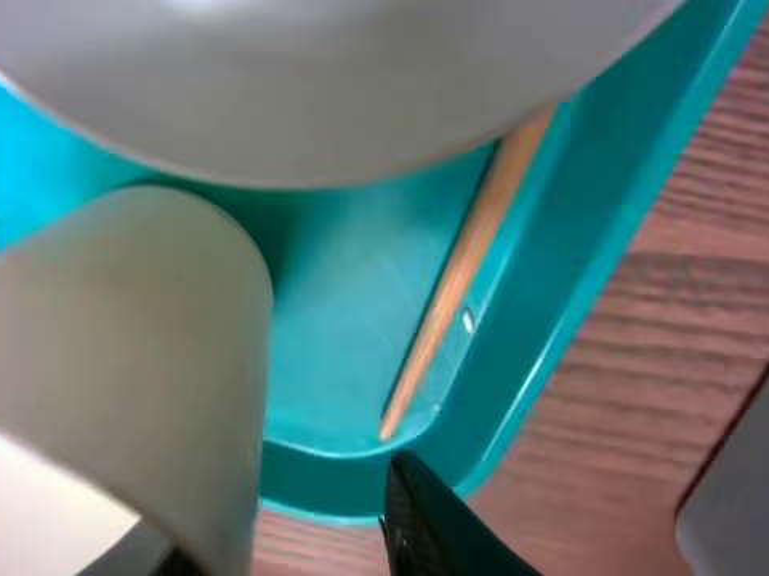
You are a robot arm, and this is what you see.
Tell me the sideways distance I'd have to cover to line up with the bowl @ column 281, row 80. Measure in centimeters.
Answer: From here, 0.5 cm left.
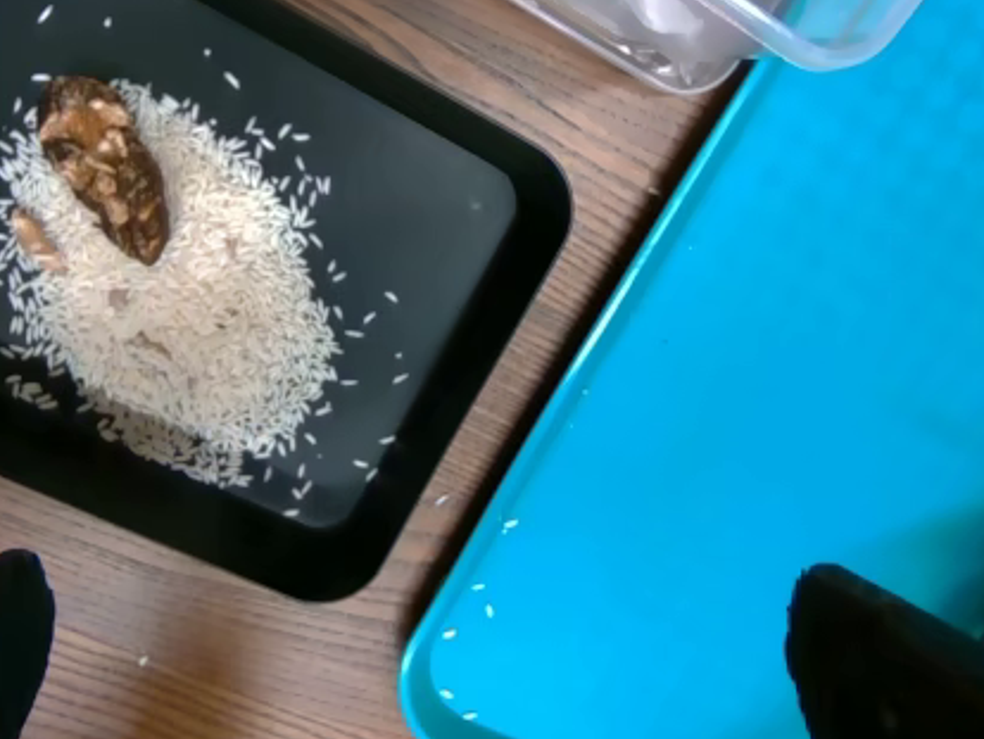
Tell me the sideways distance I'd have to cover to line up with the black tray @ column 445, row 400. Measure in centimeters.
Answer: From here, 0.9 cm right.
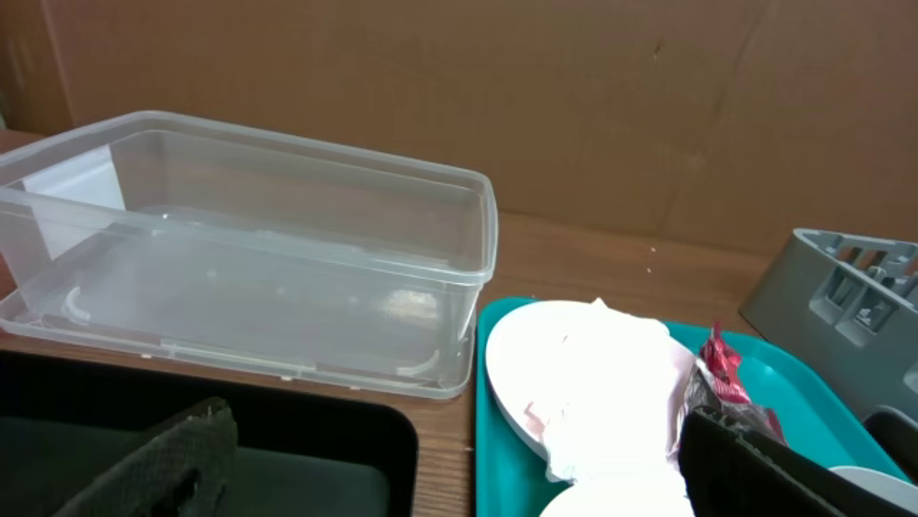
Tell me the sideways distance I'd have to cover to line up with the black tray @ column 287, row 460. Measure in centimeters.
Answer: From here, 9.7 cm left.
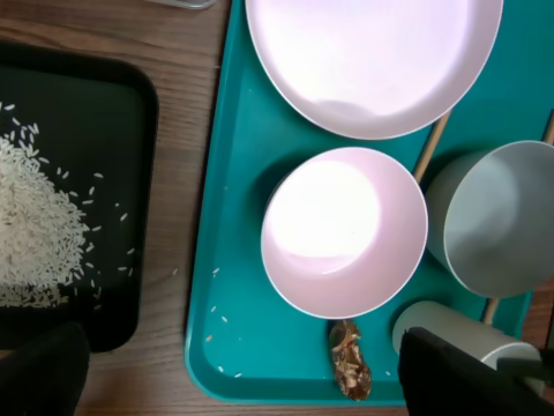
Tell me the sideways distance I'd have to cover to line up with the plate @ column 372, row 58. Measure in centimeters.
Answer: From here, 9.3 cm right.
